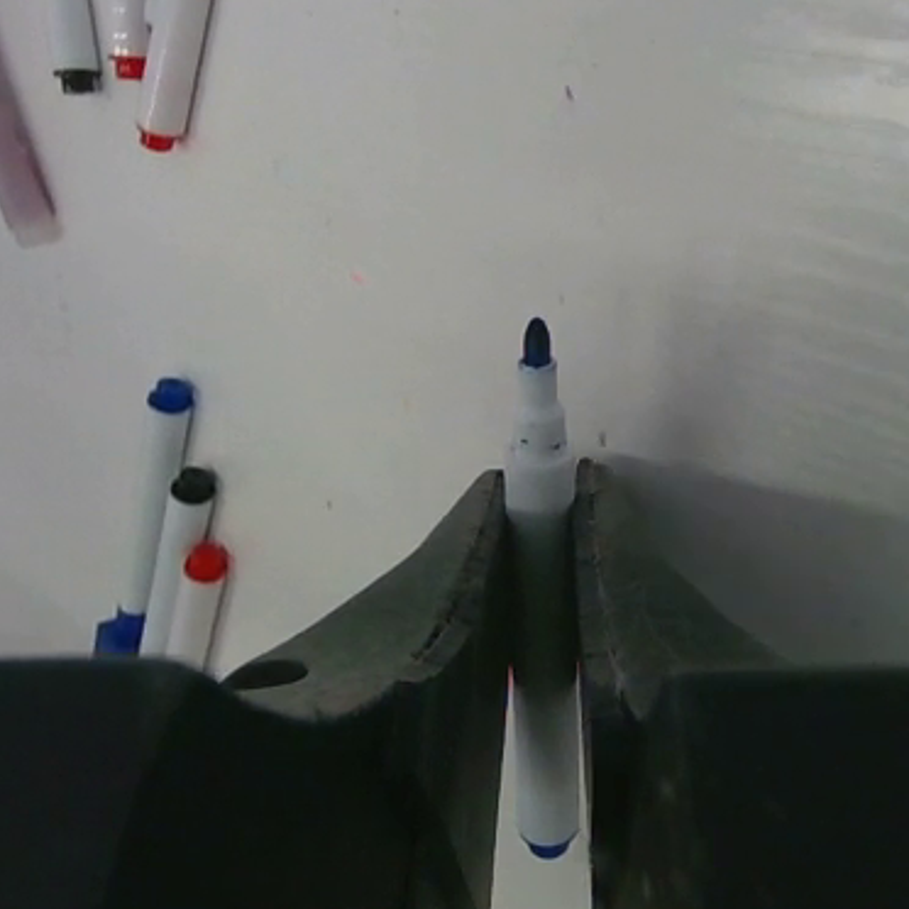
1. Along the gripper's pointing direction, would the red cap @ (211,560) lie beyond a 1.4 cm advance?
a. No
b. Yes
b
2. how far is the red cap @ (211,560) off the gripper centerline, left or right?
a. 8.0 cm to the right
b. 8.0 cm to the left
b
